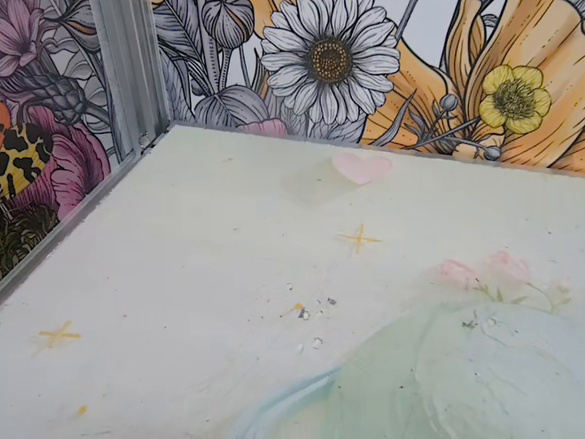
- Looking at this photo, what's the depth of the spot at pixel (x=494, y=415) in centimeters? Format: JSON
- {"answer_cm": 23}
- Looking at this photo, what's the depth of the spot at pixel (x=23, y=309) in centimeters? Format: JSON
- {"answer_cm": 29}
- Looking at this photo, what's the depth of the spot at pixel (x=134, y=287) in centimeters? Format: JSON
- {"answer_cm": 30}
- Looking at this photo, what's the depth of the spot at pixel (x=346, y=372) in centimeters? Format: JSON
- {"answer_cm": 25}
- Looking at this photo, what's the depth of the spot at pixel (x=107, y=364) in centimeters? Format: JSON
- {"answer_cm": 26}
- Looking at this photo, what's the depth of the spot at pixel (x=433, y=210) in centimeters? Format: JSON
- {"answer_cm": 36}
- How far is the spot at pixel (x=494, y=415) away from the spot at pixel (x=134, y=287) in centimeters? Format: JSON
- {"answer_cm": 22}
